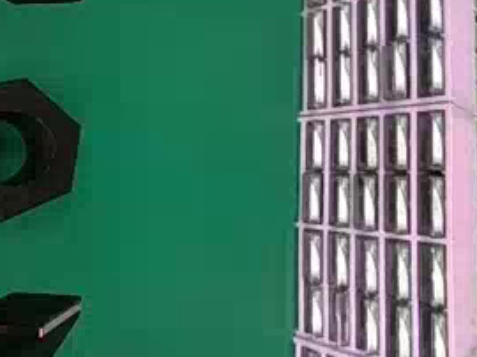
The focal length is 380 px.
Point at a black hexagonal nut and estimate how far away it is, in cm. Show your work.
Location: (11, 101)
Edges: (15, 80), (15, 216)
Apparent size = 216 - 80 = 136 px
True size ≈ 8.9 cm
Distance = focal length * true size / apparent size = 380 * 8.9 / 136 = 24.9 cm
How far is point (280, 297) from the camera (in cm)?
54.5
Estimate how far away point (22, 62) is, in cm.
31.9
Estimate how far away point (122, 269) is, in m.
0.37
